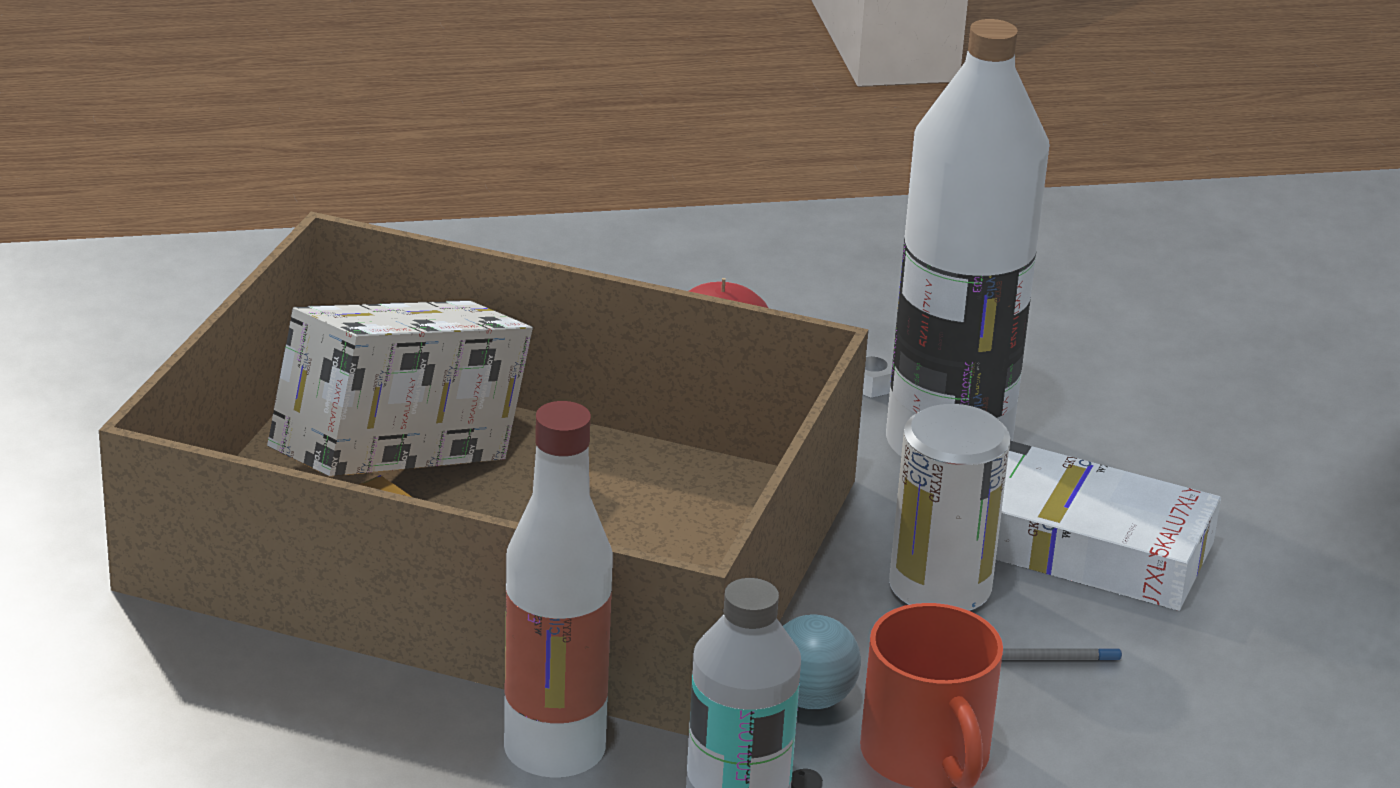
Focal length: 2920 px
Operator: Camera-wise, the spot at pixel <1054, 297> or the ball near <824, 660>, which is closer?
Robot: The ball near <824, 660>.
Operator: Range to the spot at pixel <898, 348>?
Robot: 1.97 meters.
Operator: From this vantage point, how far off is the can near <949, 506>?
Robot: 1.80 meters.
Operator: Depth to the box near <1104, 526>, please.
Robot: 1.88 meters.
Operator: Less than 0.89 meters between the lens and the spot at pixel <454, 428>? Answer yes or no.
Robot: No.
